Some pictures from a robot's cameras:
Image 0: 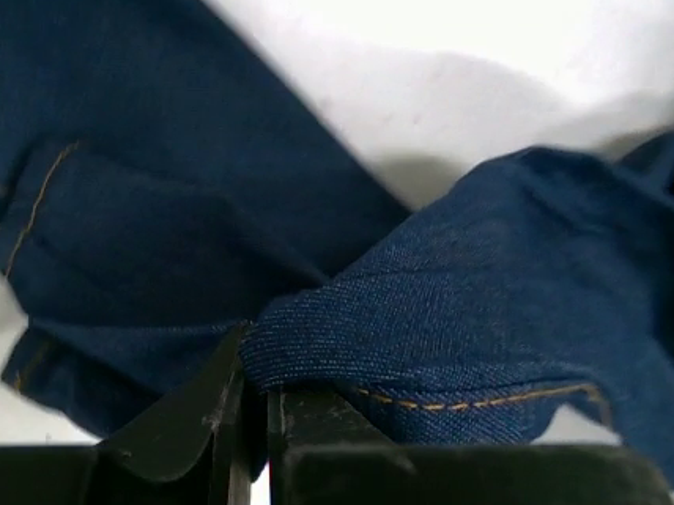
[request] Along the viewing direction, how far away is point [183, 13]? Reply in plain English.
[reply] 0.217 m, roughly.
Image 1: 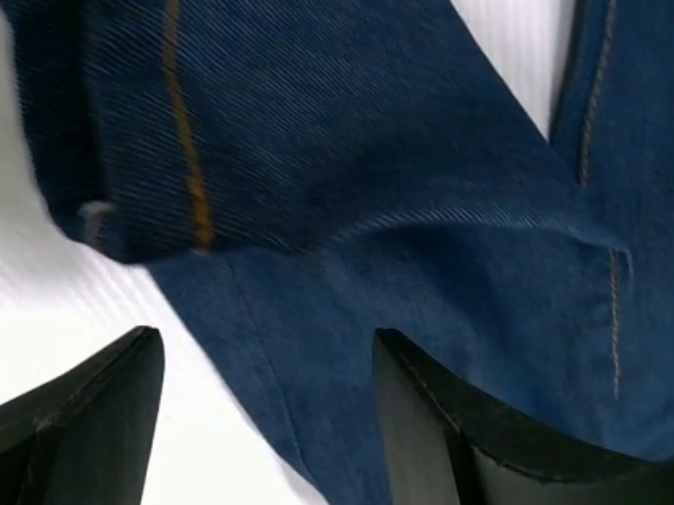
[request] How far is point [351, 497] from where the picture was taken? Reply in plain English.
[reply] Its depth is about 0.217 m.
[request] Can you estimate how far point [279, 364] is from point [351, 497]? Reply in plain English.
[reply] It comes to 0.063 m.
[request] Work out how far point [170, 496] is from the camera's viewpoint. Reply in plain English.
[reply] Around 0.216 m.
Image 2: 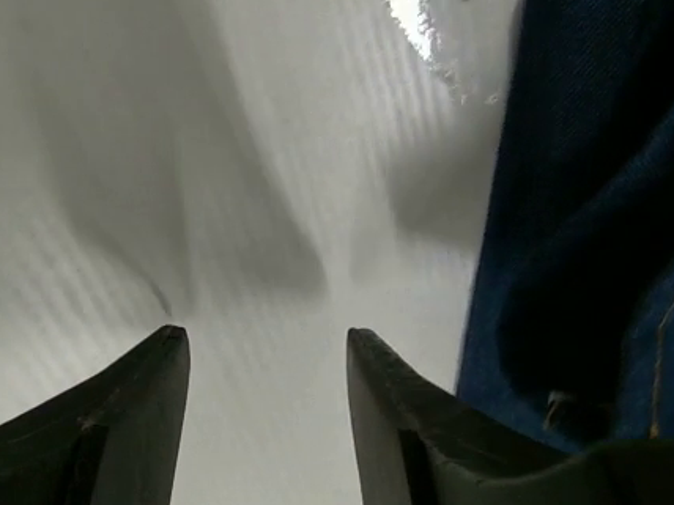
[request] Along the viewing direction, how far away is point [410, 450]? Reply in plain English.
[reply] 0.076 m from the camera.
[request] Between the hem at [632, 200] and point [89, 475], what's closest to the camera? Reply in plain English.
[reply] I'd say point [89, 475].
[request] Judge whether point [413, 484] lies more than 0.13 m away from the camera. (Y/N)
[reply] N.
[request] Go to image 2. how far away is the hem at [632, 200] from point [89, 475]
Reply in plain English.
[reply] Just about 0.133 m.
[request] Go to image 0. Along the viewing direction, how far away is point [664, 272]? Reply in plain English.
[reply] 0.326 m or so.
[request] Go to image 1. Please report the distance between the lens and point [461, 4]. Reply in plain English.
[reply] Maybe 0.170 m.
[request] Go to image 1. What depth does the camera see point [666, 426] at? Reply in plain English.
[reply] The depth is 0.316 m.
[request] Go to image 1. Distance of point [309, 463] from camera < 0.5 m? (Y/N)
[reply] Y.
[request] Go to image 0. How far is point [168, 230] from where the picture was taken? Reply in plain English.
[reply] About 0.228 m from the camera.
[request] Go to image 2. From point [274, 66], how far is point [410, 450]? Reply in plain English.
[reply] approx 0.079 m
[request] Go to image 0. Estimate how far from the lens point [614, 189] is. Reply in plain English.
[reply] Looks like 0.302 m.
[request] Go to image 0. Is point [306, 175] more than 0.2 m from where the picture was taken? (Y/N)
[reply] Y.
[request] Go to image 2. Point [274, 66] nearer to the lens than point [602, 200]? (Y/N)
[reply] Y.
